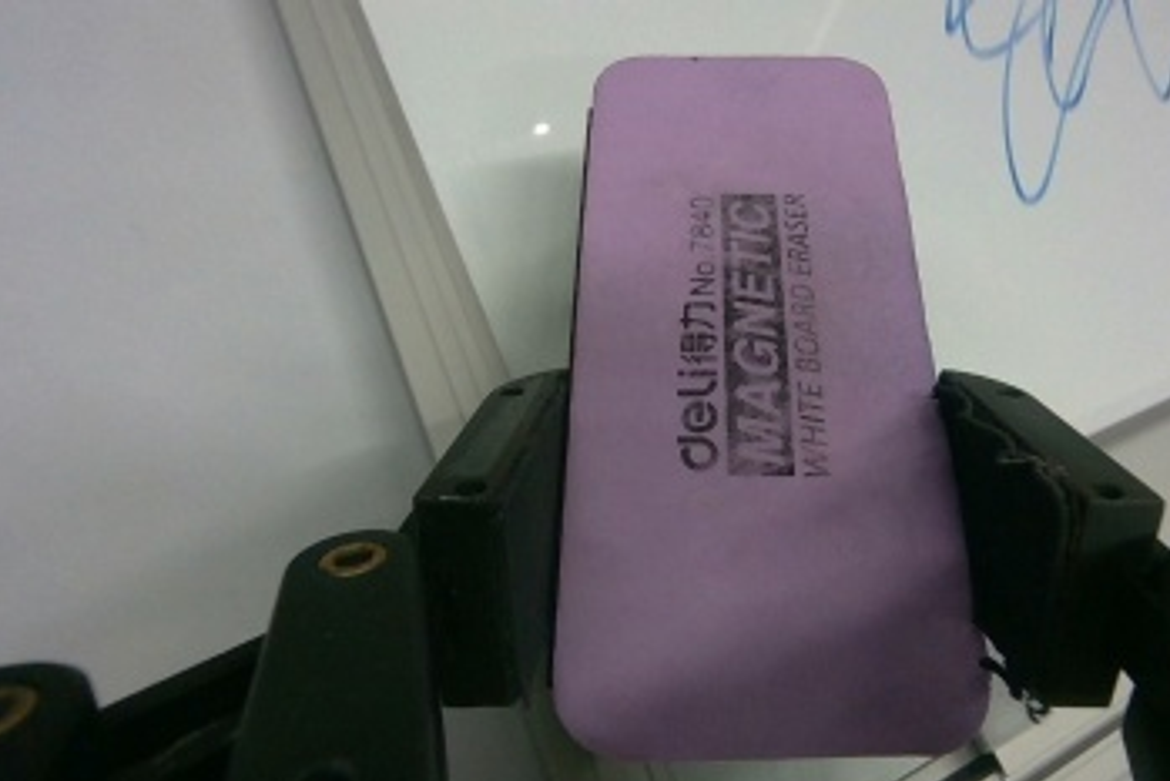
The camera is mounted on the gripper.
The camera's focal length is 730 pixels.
(1) Please work out how wide the purple eraser is. Measure in centimetres.
Solution: 4.8cm.
